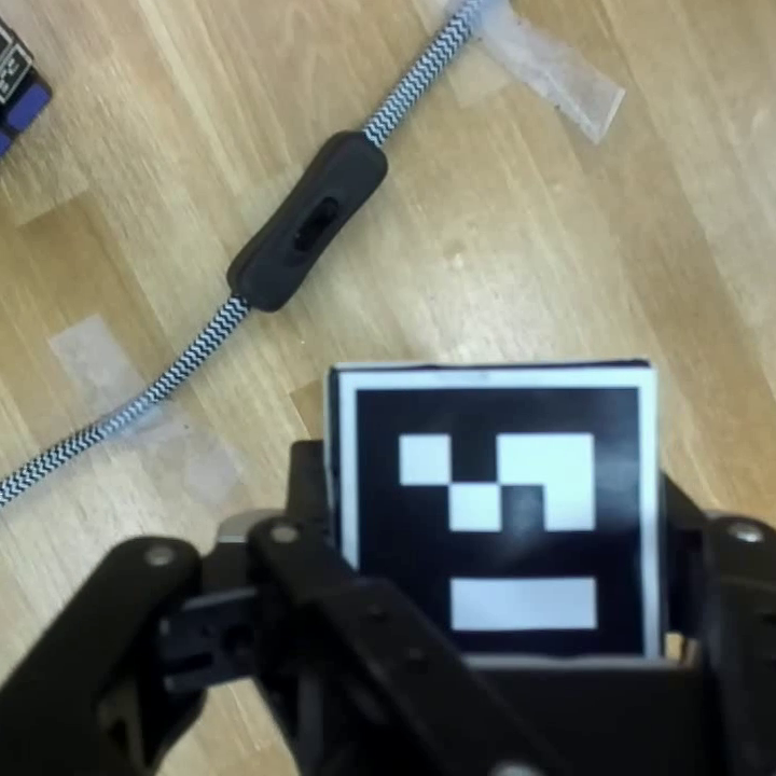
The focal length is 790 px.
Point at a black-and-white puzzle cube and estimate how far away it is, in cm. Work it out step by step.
Pixel: (493, 459)
Opposite edges: (335, 512), (658, 509)
Apparent size = √((658 − 335)² + (512 − 509)²) = 323 px
Actual size ≈ 5.5 cm
Distance = focal length × actual size ÷ apparent size = 790 × 5.5 ÷ 323 = 13.5 cm
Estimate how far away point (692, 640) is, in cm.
12.6
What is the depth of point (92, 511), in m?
0.251
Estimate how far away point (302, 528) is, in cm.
12.4
